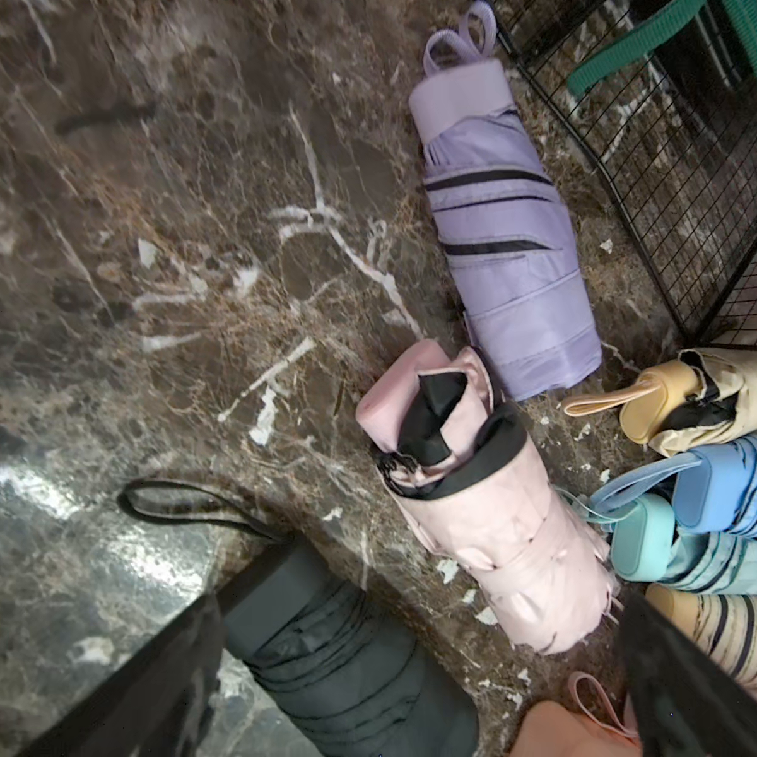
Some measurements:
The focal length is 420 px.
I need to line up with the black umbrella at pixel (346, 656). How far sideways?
34 mm left
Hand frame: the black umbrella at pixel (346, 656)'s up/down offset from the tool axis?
110 mm down
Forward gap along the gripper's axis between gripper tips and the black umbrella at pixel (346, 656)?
59 mm
